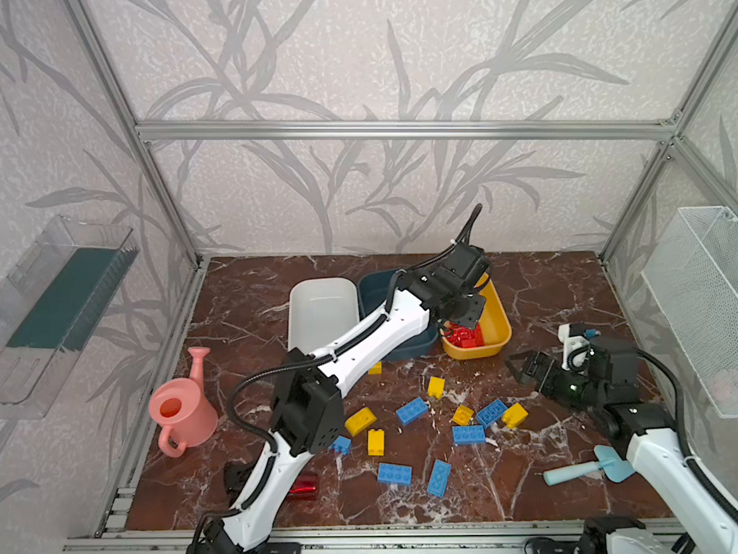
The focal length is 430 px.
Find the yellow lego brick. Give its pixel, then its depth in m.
(375, 439), 0.869 m
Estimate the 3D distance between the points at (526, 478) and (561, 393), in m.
0.23
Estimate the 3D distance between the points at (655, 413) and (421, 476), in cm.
43.9
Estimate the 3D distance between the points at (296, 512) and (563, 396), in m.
0.53
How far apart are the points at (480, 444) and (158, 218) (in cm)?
94.1
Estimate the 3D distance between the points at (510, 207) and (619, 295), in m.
0.40
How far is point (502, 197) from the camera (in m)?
1.13
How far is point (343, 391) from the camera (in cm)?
55.5
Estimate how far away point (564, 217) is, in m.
1.18
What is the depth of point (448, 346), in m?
0.97
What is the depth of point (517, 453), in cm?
87.9
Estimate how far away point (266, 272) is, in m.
1.20
